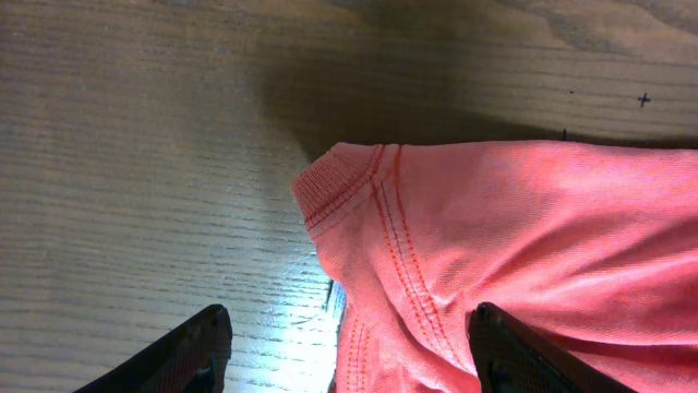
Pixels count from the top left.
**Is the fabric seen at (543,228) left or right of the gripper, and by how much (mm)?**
80 right

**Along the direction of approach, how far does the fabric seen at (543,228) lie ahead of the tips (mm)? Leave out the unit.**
55

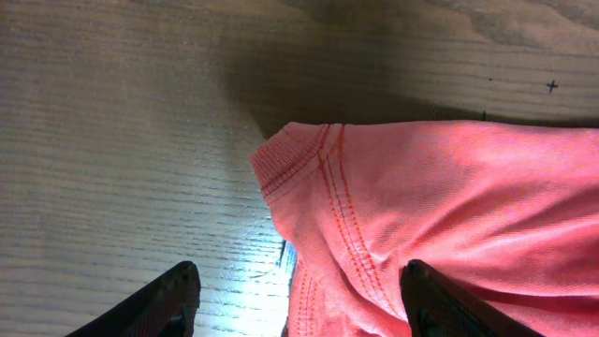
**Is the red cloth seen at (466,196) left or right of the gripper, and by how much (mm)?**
80 right

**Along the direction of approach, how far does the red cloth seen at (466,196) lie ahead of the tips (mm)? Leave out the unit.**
55

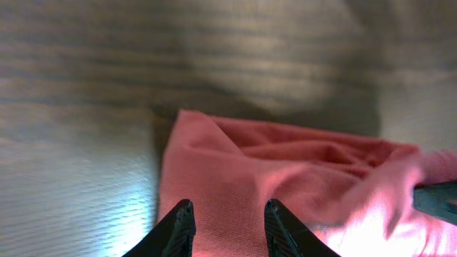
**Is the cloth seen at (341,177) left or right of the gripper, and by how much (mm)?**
79 right

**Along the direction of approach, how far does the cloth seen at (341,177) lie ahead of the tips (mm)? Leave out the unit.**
61

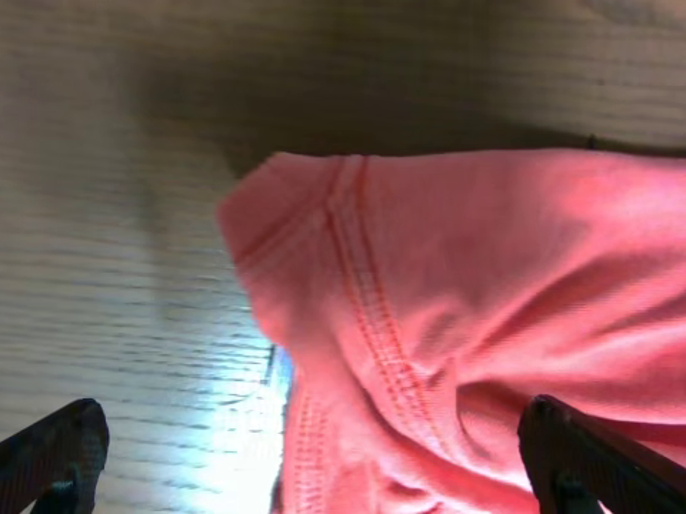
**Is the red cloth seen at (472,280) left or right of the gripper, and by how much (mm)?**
49 right

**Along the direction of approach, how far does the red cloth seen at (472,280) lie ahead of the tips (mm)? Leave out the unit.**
53

